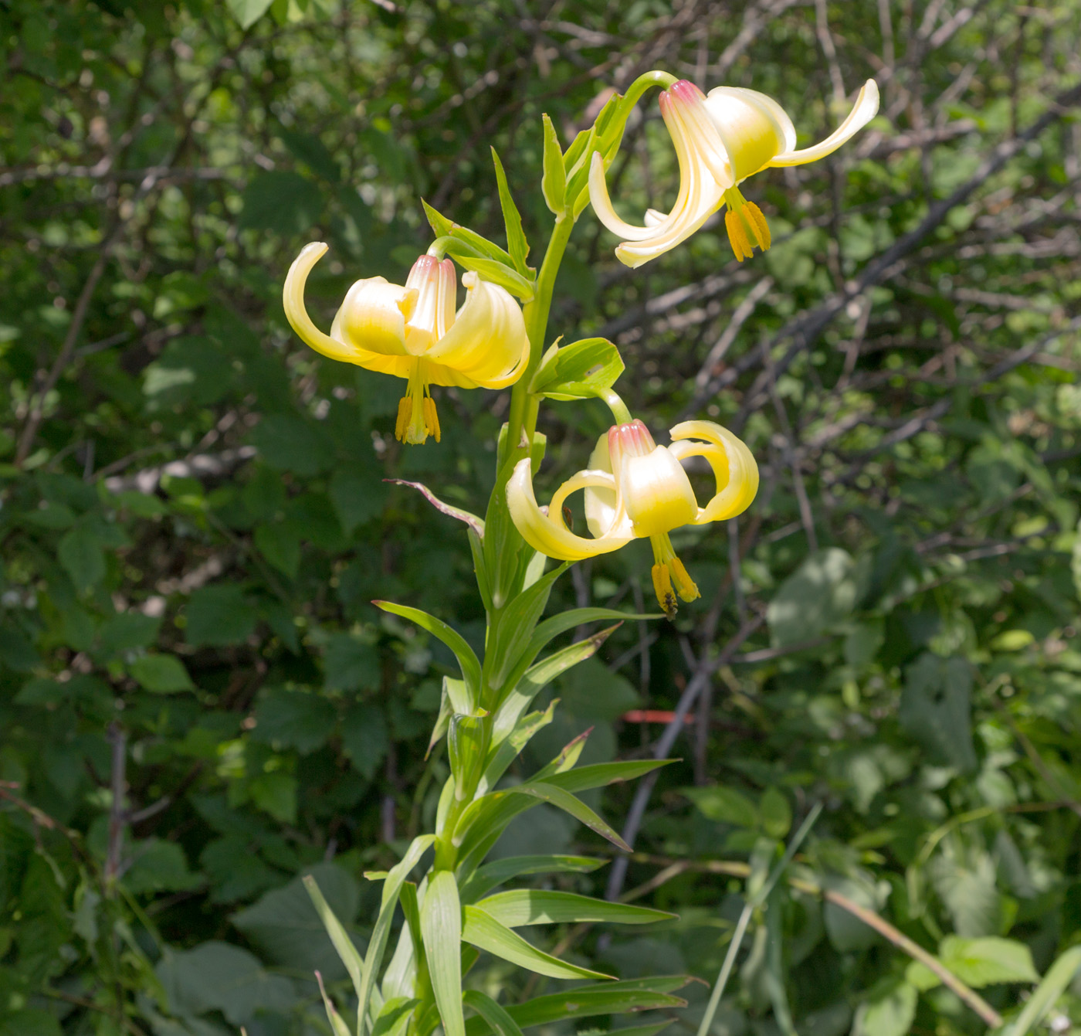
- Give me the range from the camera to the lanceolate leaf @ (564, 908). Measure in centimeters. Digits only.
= 39.5
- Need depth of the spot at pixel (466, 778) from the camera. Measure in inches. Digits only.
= 15.5
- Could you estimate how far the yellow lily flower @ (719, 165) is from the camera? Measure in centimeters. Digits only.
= 36.3
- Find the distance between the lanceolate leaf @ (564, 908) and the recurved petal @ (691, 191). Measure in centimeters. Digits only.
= 21.8
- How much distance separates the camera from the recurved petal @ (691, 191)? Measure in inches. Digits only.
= 14.5
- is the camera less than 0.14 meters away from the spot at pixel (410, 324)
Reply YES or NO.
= NO
